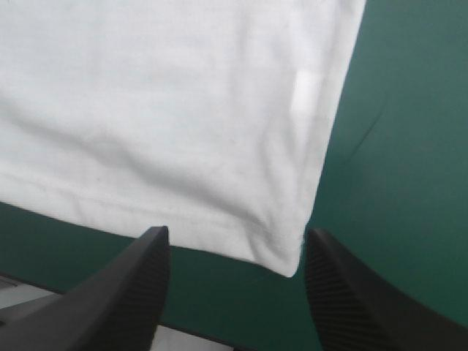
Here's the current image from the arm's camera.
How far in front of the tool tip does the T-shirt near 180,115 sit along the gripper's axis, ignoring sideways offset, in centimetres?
8.5 centimetres more.
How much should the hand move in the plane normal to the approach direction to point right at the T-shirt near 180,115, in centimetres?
It's 2.9 centimetres to the left and 2.7 centimetres up in the gripper's frame.
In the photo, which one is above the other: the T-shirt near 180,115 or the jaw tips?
The T-shirt near 180,115 appears above the jaw tips in the photo.
